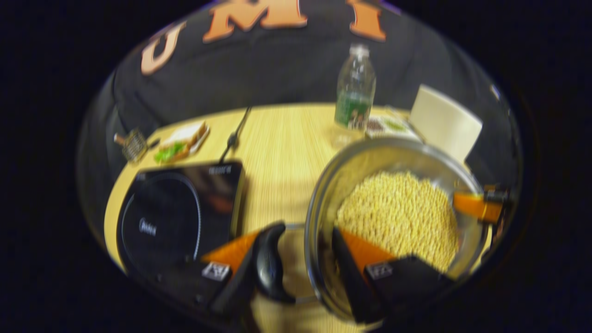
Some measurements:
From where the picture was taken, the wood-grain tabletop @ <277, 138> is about 0.302 m away.
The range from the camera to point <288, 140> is 0.294 m.
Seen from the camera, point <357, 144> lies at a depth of 0.156 m.
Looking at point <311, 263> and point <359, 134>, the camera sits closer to point <311, 263>.
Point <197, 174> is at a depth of 0.171 m.
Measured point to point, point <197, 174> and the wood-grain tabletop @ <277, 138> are 0.181 m apart.
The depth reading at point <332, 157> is 0.258 m.
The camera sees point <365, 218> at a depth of 0.154 m.
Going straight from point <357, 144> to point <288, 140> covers 0.165 m.
